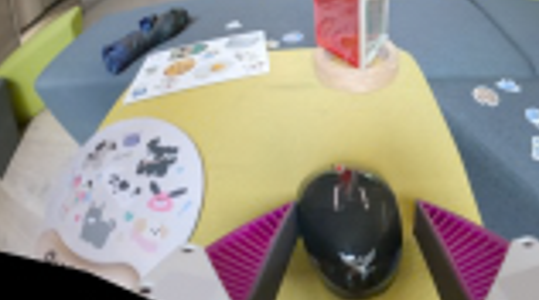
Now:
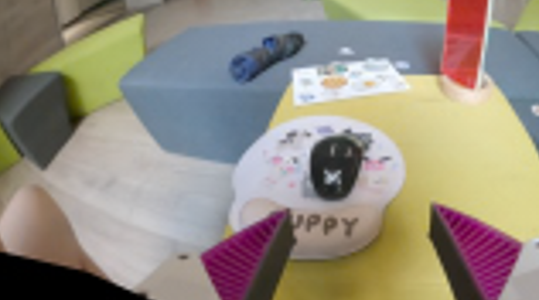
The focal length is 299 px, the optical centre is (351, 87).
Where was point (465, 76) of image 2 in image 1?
[343, 47]
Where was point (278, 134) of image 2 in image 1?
[90, 146]
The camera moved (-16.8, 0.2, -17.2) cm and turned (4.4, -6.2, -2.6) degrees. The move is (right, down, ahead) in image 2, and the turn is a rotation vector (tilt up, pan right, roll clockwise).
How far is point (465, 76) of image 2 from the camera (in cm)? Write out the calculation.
In image 1: (343, 47)
Lens distortion: too large to triangulate
Estimated depth ≈ 48.8 cm
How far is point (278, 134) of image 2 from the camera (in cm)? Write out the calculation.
In image 1: (90, 146)
Lens distortion: too large to triangulate
Estimated depth ≈ 43.3 cm
